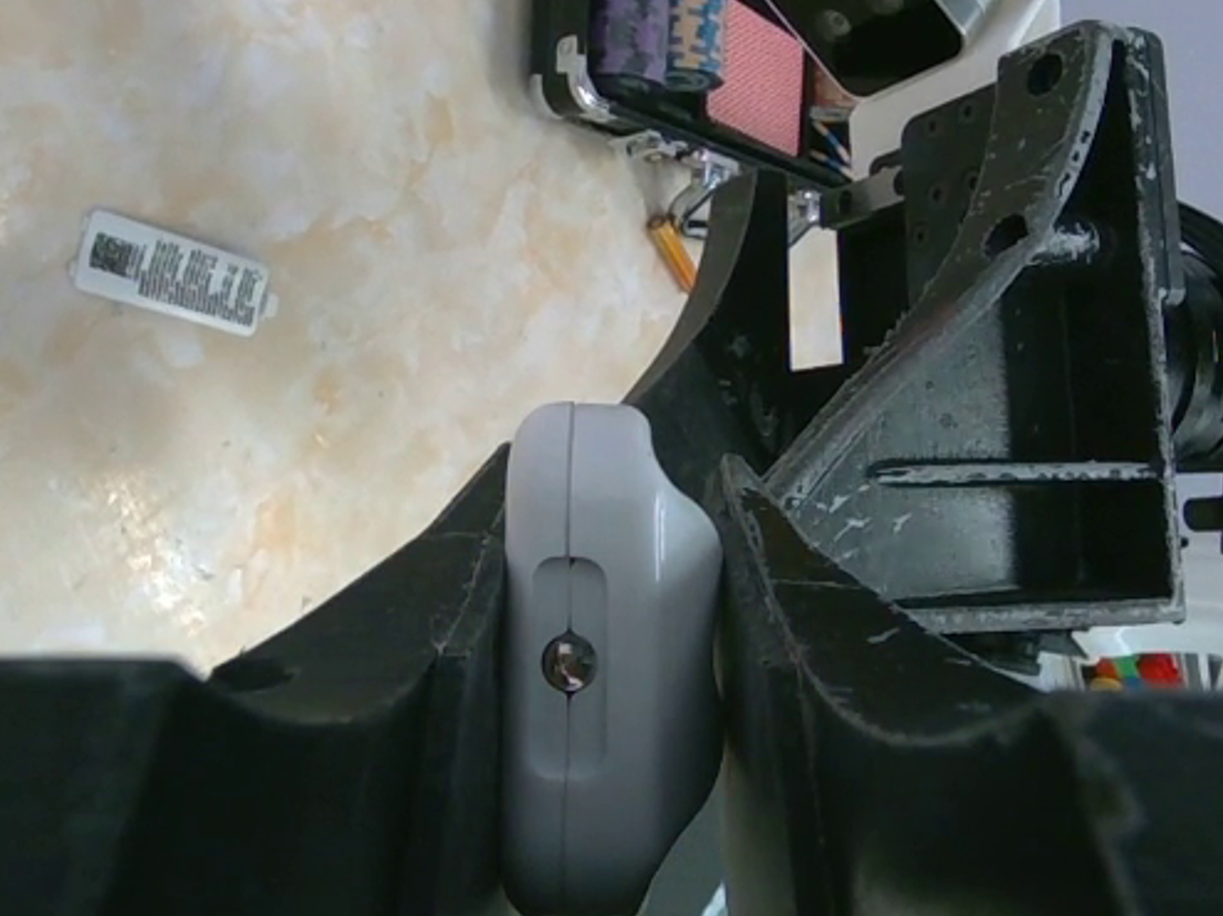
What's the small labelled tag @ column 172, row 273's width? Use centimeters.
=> 2.4
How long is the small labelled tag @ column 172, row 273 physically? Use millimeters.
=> 56
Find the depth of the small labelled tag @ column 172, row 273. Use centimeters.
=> 32.0
